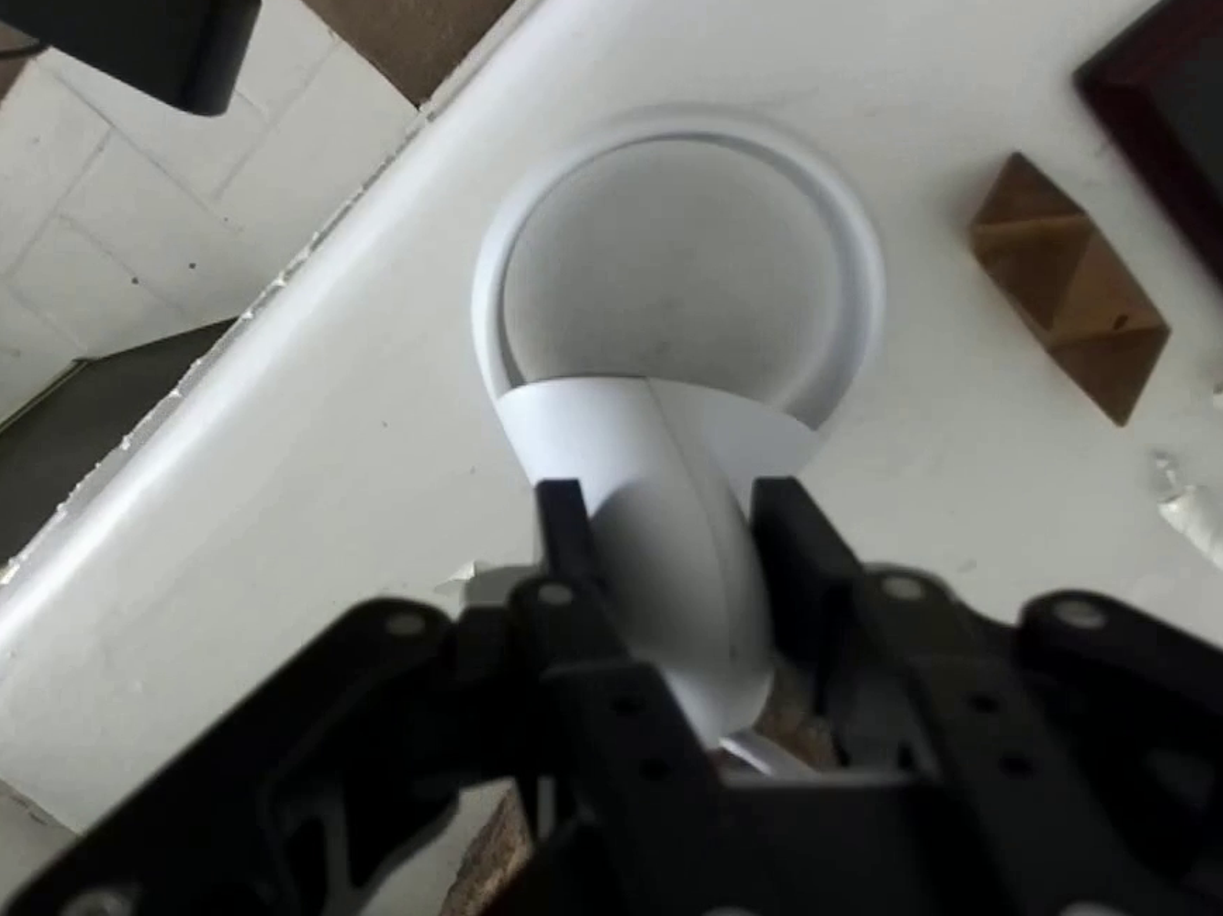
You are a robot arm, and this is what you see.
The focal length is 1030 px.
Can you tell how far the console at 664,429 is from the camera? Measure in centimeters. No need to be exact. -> ~19 cm.
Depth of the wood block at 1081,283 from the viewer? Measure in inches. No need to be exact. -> ~9 in.
